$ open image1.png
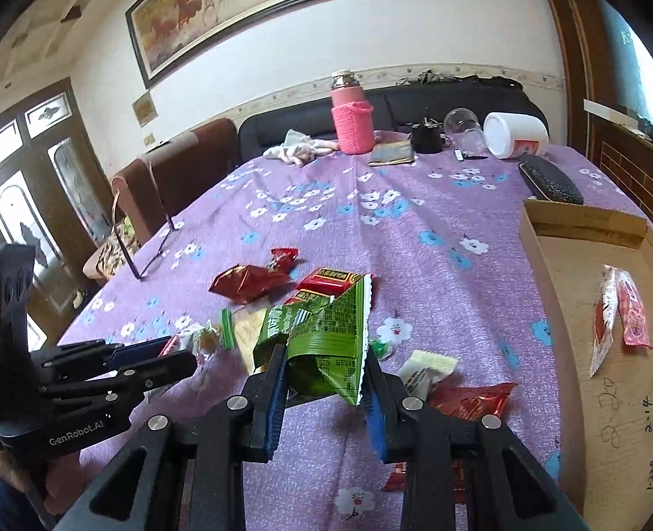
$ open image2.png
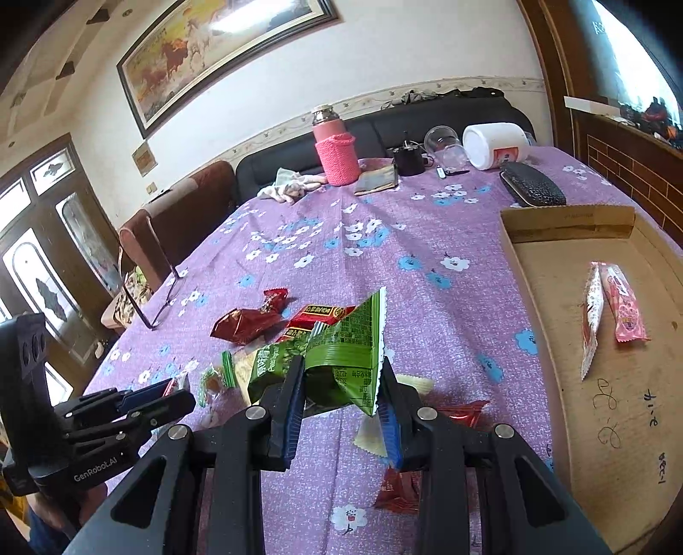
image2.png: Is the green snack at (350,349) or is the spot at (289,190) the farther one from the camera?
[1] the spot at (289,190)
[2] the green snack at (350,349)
1
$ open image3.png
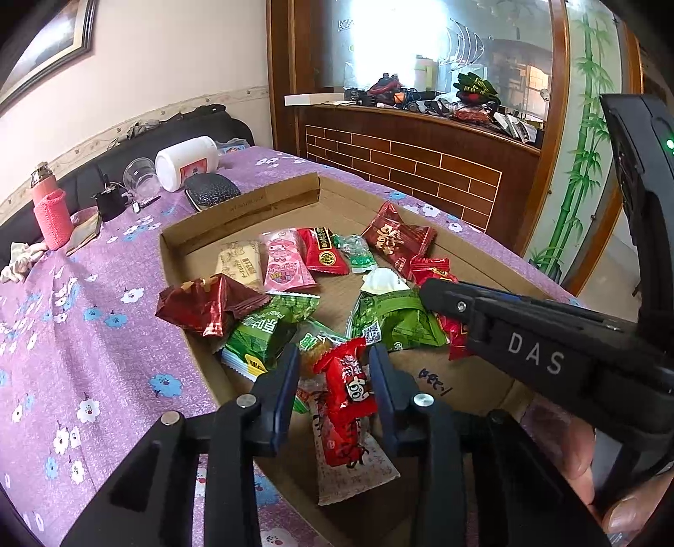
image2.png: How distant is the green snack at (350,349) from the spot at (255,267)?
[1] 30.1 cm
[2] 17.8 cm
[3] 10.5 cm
1
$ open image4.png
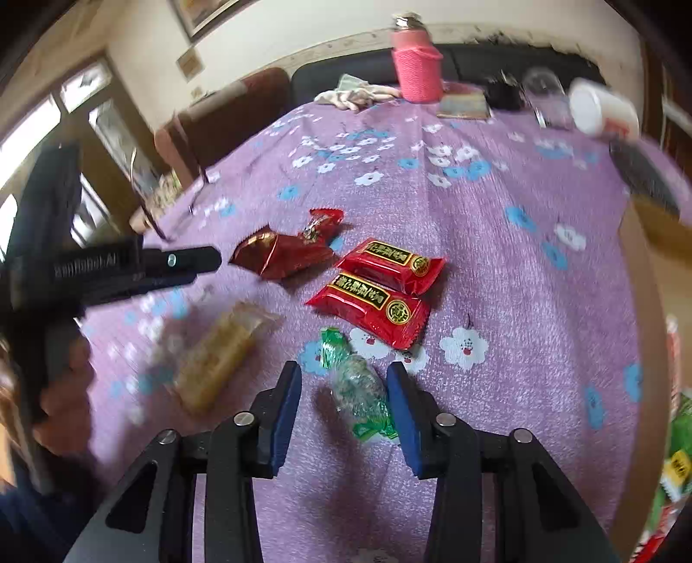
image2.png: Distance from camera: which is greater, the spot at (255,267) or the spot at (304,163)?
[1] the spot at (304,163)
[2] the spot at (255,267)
1
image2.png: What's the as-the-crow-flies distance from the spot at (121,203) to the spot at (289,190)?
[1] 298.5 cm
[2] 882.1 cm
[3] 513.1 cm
1
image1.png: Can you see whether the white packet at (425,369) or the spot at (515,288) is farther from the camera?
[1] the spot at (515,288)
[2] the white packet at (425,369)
1
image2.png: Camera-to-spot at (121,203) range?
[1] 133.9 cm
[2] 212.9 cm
2
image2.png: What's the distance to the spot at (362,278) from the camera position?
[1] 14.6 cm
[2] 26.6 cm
2
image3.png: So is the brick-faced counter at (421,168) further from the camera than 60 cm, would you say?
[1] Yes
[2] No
1
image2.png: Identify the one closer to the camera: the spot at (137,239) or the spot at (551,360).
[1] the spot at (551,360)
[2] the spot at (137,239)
1
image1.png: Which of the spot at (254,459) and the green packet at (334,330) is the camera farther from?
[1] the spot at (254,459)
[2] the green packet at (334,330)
2
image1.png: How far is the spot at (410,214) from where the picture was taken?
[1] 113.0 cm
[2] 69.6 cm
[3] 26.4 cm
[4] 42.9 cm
3
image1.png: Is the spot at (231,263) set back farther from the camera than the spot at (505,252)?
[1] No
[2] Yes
2
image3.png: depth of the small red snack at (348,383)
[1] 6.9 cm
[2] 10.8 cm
2
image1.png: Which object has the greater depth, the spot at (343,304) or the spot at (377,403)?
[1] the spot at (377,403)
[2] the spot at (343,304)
2
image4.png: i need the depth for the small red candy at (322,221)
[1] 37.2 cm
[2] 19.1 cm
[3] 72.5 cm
2
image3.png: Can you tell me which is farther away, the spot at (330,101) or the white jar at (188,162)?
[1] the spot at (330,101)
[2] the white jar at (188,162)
1
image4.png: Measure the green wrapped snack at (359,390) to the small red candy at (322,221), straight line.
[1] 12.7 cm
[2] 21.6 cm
1
